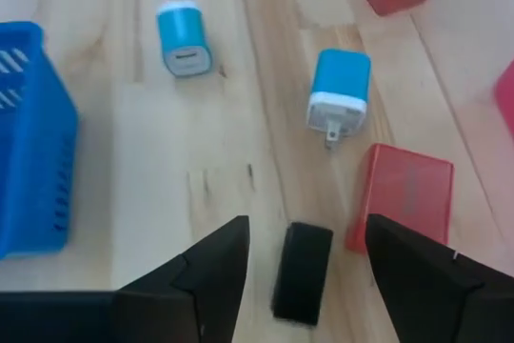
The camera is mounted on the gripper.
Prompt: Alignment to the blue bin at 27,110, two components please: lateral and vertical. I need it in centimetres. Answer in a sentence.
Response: Aligning the claw with the blue bin at 27,110 in the end effector's frame takes 12.3 centimetres left and 3.6 centimetres up.

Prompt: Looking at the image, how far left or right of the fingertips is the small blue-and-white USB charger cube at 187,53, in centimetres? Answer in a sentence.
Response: The horizontal offset in the image from the tool tip to the small blue-and-white USB charger cube at 187,53 is 6.9 centimetres left.

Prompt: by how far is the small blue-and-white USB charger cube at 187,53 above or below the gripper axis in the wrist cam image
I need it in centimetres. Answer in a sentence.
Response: Seen from the wrist camera, the small blue-and-white USB charger cube at 187,53 sits off the gripper axis vertically, at 6.1 centimetres up.

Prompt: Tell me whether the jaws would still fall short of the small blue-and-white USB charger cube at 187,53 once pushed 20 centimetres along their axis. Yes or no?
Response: No

